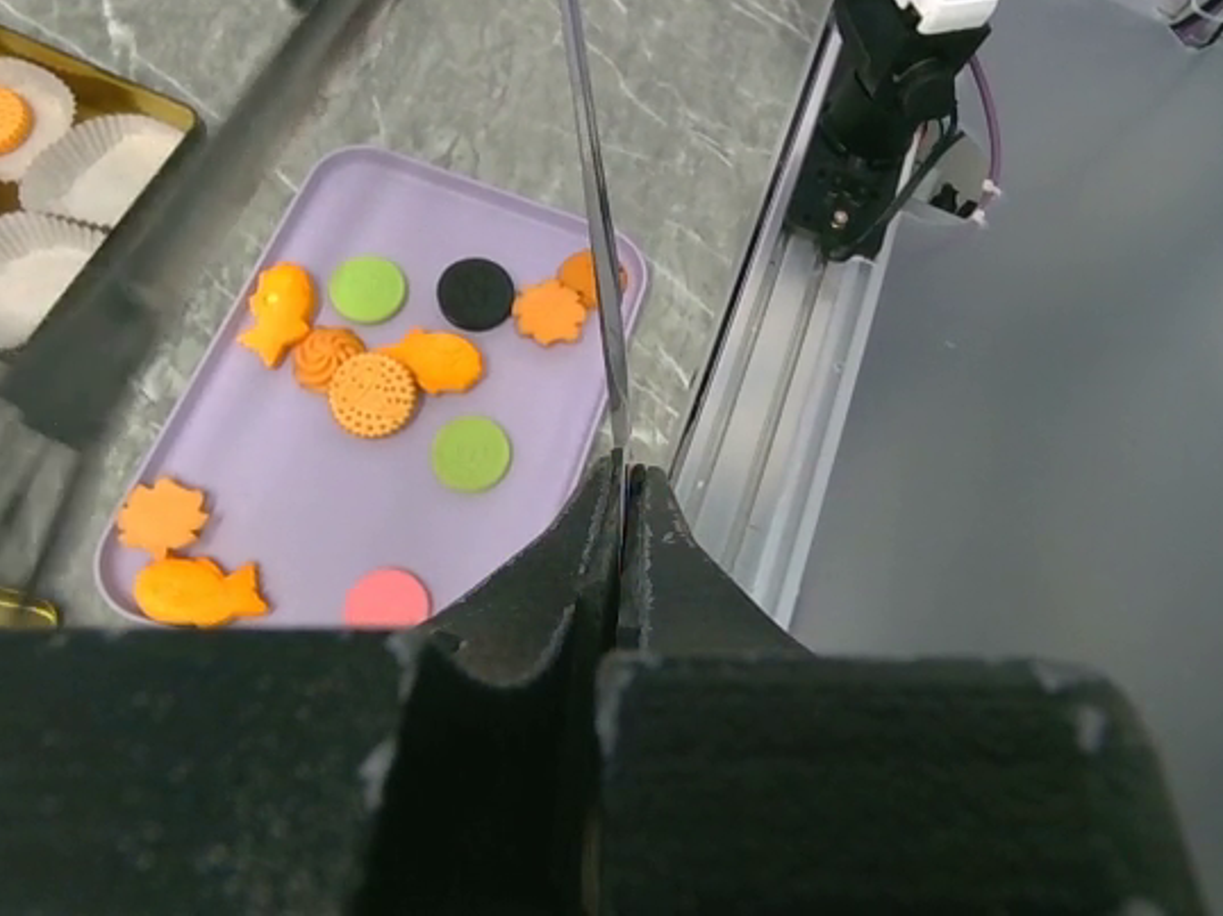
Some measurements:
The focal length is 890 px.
Q1. Would the gripper, opening to 80 mm, be too small for the cookie?
1: Yes
2: No
A1. 2

Q2. What camera-frame translation would place the purple tray at (287, 485) exactly where the cookie at (373, 394) is (left/right, up/down, forward/back)?
1: right by 44 mm; down by 50 mm; forward by 11 mm
2: right by 44 mm; up by 50 mm; forward by 11 mm
3: left by 44 mm; up by 50 mm; forward by 11 mm
4: left by 44 mm; down by 50 mm; forward by 11 mm
A2. 2

